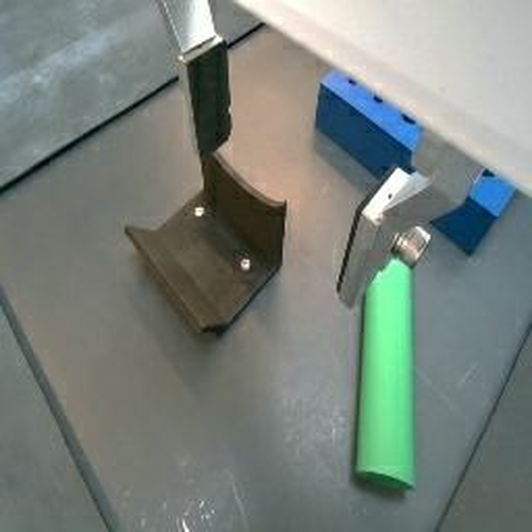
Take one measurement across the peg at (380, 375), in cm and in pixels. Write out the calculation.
True span ≈ 4.2 cm
Edge pixels: (360, 375), (412, 375)
Apparent span = 412 − 360 = 52 px
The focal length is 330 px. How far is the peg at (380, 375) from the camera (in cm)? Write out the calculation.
Distance from the camera = focal length × true span / apparent span = 330 × 4.2 / 52 = 26.7 cm
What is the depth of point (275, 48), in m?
0.526
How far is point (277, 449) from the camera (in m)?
0.268
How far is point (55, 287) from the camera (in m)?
0.332
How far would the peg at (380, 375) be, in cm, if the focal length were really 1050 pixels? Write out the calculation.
Distance from the camera = focal length × true span / apparent span = 1050 × 4.2 / 52 = 84.8 cm
